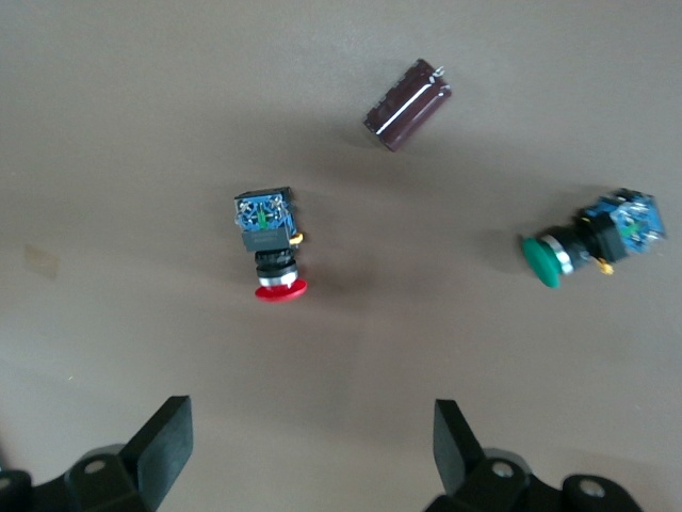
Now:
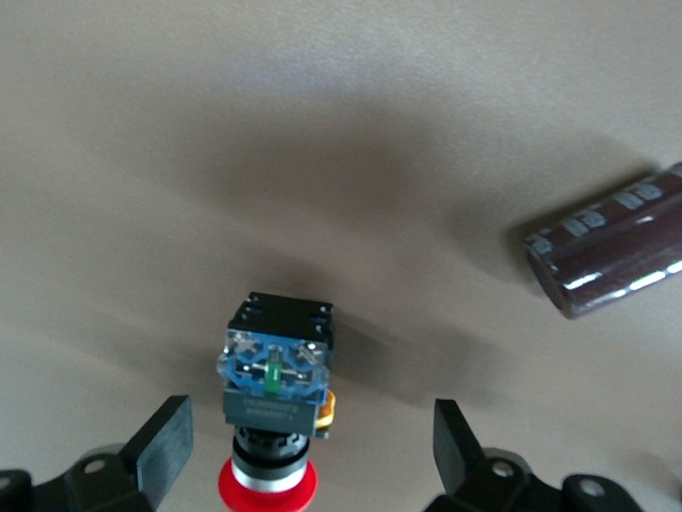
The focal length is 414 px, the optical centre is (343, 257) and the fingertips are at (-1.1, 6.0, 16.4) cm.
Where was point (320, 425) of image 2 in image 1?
[293, 242]
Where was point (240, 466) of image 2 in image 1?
[260, 275]
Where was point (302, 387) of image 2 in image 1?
[277, 221]
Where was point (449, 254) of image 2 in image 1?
[341, 144]
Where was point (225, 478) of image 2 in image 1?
[258, 288]
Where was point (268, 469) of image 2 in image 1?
[273, 271]
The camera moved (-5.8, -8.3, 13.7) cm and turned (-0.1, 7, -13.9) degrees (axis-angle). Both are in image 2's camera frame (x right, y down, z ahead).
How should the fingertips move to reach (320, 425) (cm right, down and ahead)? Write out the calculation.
Same point in image 1: (293, 242)
Lens distortion: small
Without the rotation = (293, 242) rotated by (0.1, -7, 13.9) degrees = (246, 223)
Disparity in y = 223 - 425 = -202 px
Pixels from centre = 223 - 257 = -34 px
Depth = (focal length · move down - pixels from centre · move ahead) / disparity = (414 · (-8.3) - (-34) · 13.7) / (-202) = (-3436.2 - (-465.8)) / (-202) = -2970.4 / (-202) = 14.7 cm
Right of the camera = (x - centre x) · depth / focal length = (320 - 343) · 14.7 / 414 = -0.8 cm
Down from the camera = (y - centre y) · depth / focal length = (425 - 257) · 14.7 / 414 = 6.0 cm
From the fingertips = (right, down, depth) - fingertips = (-0.8, 6.0, 14.7) - (-1.1, 6.0, 16.4) = (0.3, 0.0, -1.7) cm
Is that point where the fingertips would close? yes
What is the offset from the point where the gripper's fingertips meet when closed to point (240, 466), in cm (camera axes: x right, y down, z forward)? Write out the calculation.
Same point in image 1: (260, 275)
Lens distortion: small
Without the rotation = (260, 275) rotated by (0.1, -7, 13.9) degrees = (204, 247)
Disparity in y = 247 - 466 = -219 px
Pixels from centre = 247 - 257 = -10 px
Depth = (focal length · move down - pixels from centre · move ahead) / disparity = (414 · (-8.3) - (-10) · 13.7) / (-219) = (-3436.2 - (-137)) / (-219) = -3299.2 / (-219) = 15.1 cm
Right of the camera = (x - centre x) · depth / focal length = (240 - 343) · 15.1 / 414 = -3.8 cm
Down from the camera = (y - centre y) · depth / focal length = (466 - 257) · 15.1 / 414 = 7.6 cm
From the fingertips = (right, down, depth) - fingertips = (-3.8, 7.6, 15.1) - (-1.1, 6.0, 16.4) = (-2.7, 1.6, -1.3) cm
Is that point where the fingertips would close? maybe
